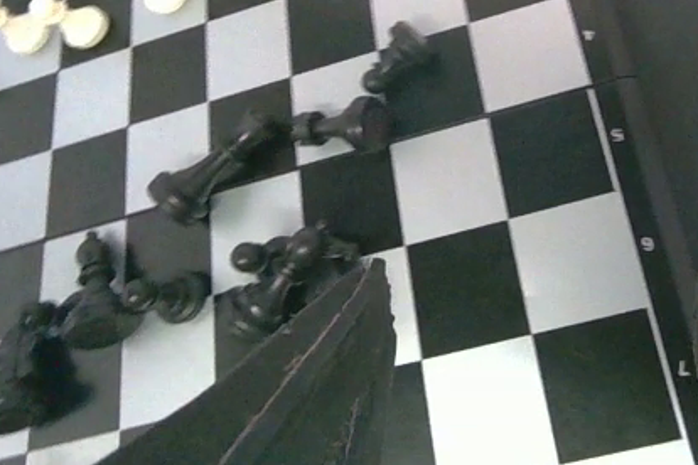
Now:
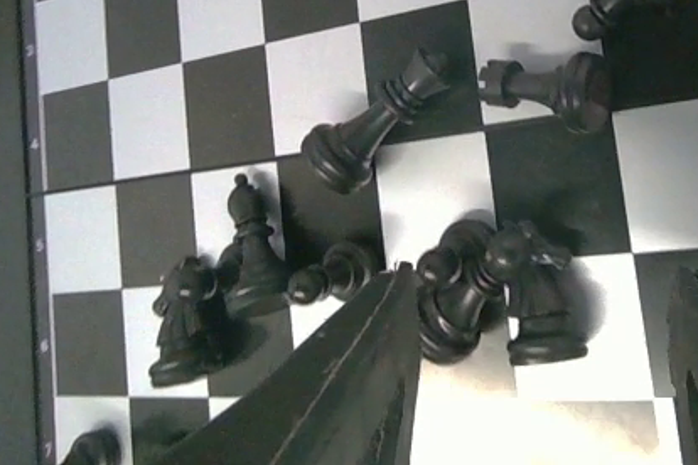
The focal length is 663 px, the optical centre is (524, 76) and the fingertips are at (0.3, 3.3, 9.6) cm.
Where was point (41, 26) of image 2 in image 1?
out of view
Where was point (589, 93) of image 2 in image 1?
[367, 121]
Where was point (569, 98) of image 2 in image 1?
[354, 127]
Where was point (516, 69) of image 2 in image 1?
[319, 117]
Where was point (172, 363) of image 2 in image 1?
out of view
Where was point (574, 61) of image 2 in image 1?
[356, 100]
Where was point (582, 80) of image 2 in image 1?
[360, 111]
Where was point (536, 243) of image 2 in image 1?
[330, 241]
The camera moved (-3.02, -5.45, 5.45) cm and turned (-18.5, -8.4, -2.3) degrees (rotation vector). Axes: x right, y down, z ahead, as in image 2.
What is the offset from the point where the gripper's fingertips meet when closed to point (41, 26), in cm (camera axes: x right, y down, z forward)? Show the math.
Same point in image 1: out of view, so can't triangulate
Depth: about 21.8 cm
Right of the camera: about -16.1 cm
Down from the camera: about -1.7 cm
From the fingertips = (right, down, depth) - fingertips = (-16.1, -1.7, 21.8) - (0.3, 3.3, 9.6) = (-16.4, -5.0, 12.2) cm
Between the fingers? no
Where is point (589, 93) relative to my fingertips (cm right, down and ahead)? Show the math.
Same point in image 1: (367, 121)
Lens distortion: small
Without the rotation = (367, 121) rotated by (18.5, 8.4, 2.3) degrees = (467, -100)
Parallax in y = -100 - 93 = -193 px
Pixels from centre = -100 - 76 = -176 px
Depth = (focal length * move down - pixels from centre * move ahead) / parallax = (663 * (-5.45) - (-176) * 5.45) / (-193) = (-3613.35 - (-959.2)) / (-193) = -2654.15 / (-193) = 13.8 cm
Right of the camera = (x - centre x) * depth / focal length = (589 - 524) * 13.8 / 663 = 1.4 cm
Down from the camera = (y - centre y) * depth / focal length = (93 - 76) * 13.8 / 663 = 0.4 cm
From the fingertips = (right, down, depth) - fingertips = (1.4, 0.4, 13.8) - (0.3, 3.3, 9.6) = (1.1, -2.9, 4.2) cm
Between the fingers? no
